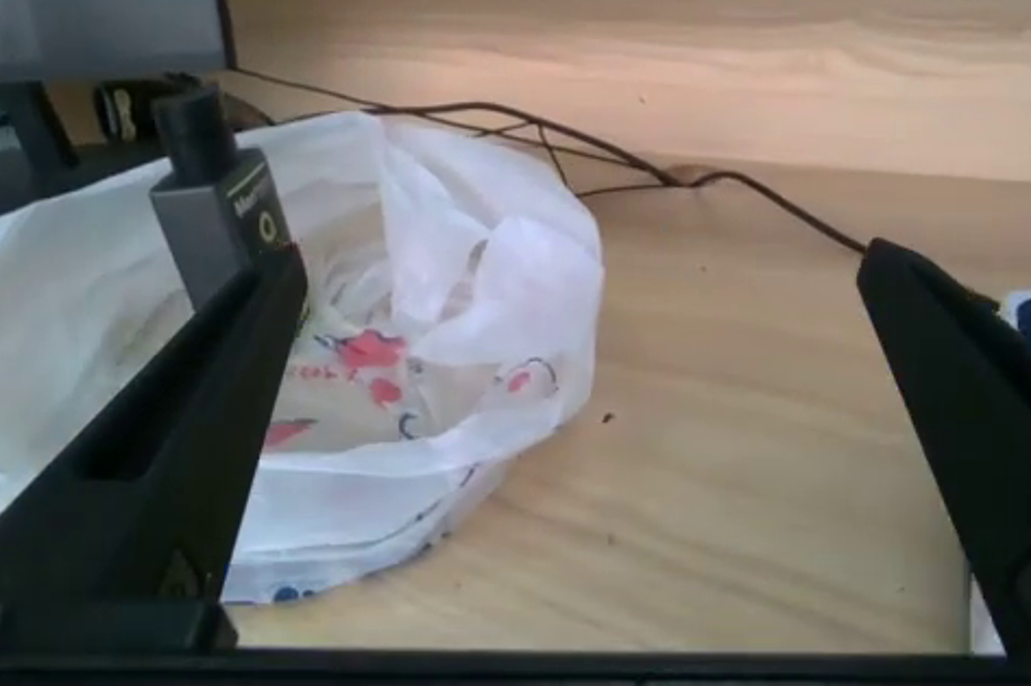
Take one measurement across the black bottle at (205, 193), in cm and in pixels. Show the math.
Actual size ≈ 6.2 cm
Endpoints: (157, 212), (269, 168)
Size in pixels = √((269 - 157)² + (212 - 168)²) = 120 px
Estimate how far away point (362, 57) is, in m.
0.677
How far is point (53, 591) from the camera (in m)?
0.063
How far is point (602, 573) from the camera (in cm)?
24.8
